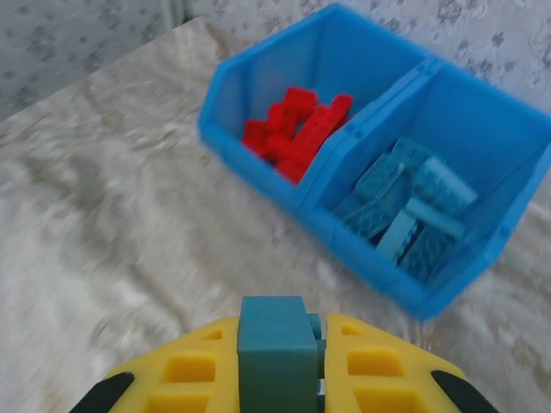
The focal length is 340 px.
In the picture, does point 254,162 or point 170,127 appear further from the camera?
point 170,127

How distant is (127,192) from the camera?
382 millimetres

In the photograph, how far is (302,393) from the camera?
0.078 m

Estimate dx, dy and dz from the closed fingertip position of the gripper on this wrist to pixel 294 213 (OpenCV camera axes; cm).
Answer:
(1.7, -2.8, 25.1)

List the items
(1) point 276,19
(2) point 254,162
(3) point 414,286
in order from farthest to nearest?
(1) point 276,19, (2) point 254,162, (3) point 414,286

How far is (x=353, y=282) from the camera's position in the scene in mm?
347

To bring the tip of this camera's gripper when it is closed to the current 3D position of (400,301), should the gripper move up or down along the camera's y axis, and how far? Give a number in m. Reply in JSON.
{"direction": "down", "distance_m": 0.050}

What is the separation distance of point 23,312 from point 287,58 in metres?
0.387

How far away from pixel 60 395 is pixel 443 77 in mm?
487

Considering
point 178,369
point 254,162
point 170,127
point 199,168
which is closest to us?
point 178,369

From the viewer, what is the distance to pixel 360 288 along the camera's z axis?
34.4 cm

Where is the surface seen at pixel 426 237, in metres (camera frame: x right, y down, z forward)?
(0.158, 0.032, 0.354)

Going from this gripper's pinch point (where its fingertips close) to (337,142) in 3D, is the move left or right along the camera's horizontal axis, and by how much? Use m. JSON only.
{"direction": "right", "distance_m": 0.053}

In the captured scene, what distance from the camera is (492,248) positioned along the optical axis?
0.253 metres

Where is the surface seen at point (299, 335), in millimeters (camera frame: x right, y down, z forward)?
(5, 31, 80)

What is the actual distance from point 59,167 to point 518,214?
47.2cm

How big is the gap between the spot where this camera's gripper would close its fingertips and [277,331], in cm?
1.2

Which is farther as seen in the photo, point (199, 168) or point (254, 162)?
point (199, 168)

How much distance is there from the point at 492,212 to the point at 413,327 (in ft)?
0.438

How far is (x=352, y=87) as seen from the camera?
1.550ft

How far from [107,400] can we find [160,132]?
0.418m

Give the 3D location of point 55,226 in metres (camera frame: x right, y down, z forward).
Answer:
(-0.234, 0.021, 0.352)

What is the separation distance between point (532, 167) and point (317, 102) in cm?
25.1

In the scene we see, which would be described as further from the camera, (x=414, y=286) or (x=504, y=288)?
(x=504, y=288)

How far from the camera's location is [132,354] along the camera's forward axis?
295 mm

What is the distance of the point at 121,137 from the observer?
425 mm

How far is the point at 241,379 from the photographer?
6.7 centimetres
